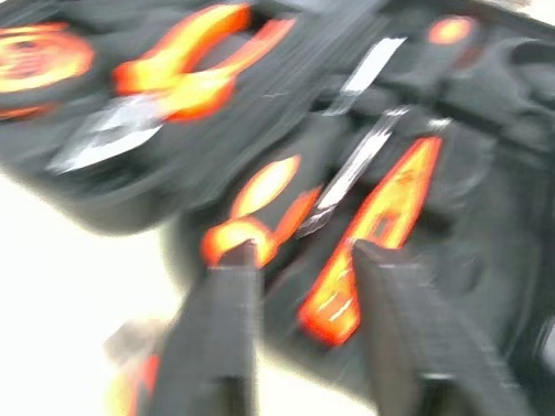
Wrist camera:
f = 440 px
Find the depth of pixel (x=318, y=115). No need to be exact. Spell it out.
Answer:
one hundred ninety-nine millimetres
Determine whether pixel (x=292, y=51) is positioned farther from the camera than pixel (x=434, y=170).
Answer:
yes
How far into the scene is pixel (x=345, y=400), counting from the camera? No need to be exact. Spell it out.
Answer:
one hundred forty millimetres
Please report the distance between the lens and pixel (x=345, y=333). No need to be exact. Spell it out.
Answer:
one hundred thirty-five millimetres
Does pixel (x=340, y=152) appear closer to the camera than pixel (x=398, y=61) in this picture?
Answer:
yes
